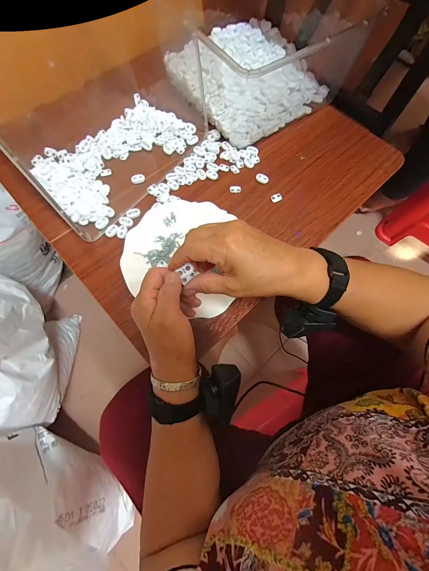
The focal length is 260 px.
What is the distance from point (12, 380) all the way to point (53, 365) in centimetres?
10.9

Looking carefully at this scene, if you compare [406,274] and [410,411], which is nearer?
[410,411]

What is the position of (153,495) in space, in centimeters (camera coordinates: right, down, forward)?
(-6.8, 23.4, 29.0)

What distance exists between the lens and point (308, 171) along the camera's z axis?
466mm

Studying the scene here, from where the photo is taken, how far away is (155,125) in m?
0.479

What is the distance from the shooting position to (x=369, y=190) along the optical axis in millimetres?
458

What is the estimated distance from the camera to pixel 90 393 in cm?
82.3

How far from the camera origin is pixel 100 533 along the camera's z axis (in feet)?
1.921

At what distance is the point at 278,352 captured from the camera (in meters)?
0.882

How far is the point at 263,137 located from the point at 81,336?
79.3cm

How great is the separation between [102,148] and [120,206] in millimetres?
126

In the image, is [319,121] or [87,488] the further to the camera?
[87,488]

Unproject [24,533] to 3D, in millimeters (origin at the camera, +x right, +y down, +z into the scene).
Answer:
(-264, 345, 363)

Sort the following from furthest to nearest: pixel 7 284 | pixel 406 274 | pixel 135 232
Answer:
pixel 7 284, pixel 135 232, pixel 406 274

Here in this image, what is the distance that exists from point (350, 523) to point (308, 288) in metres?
0.187

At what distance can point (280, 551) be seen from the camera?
0.646ft

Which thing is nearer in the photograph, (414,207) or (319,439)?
(319,439)

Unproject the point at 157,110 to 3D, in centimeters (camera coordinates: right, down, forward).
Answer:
(-10.6, -32.8, 48.8)

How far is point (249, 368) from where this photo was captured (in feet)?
2.876

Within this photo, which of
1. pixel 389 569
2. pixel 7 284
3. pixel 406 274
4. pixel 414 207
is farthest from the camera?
pixel 414 207

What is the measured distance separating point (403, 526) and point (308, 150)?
0.515 metres

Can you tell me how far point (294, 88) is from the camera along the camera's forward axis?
51.1 centimetres

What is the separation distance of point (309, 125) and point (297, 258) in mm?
381
